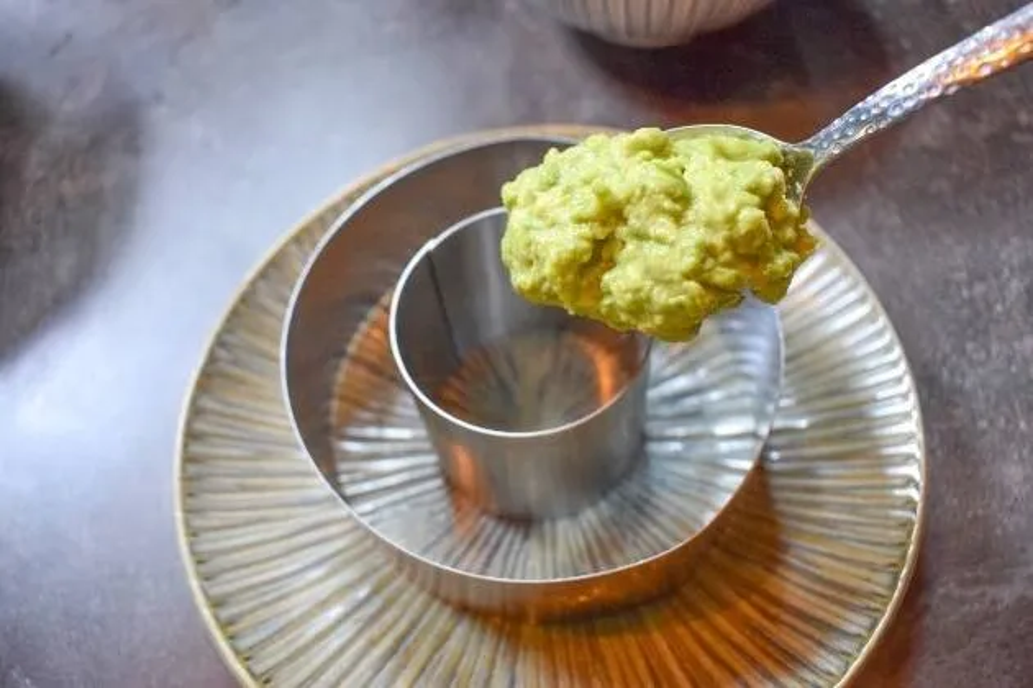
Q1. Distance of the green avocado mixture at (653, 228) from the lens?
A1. The estimated depth of the green avocado mixture at (653, 228) from the camera is 41.6cm.

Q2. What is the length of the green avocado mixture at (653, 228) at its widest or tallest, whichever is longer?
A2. Based on the photo, the length of the green avocado mixture at (653, 228) is estimated at 6.8cm.

